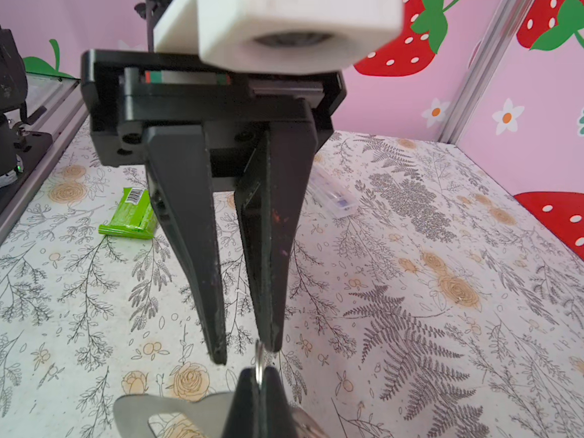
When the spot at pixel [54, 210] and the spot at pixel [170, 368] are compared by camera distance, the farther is the spot at pixel [54, 210].
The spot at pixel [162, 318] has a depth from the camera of 28.4 centimetres.
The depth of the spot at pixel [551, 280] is 45.7 centimetres.
